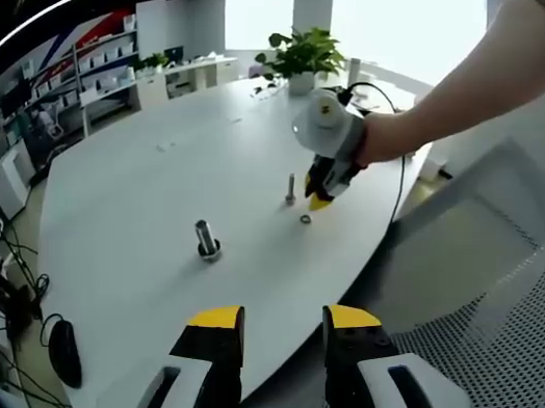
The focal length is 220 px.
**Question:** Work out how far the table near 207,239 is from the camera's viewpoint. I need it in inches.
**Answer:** The table near 207,239 sits about 11.4 in away.

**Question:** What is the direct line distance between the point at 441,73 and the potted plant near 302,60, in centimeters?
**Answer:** The distance is about 210.0 cm.

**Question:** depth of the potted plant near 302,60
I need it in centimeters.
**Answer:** Its depth is about 82.9 cm.

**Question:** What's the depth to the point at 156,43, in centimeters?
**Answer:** 366.9 cm.

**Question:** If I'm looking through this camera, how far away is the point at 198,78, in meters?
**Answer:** Estimated at 3.130 m.

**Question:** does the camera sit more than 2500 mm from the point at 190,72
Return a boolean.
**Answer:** true

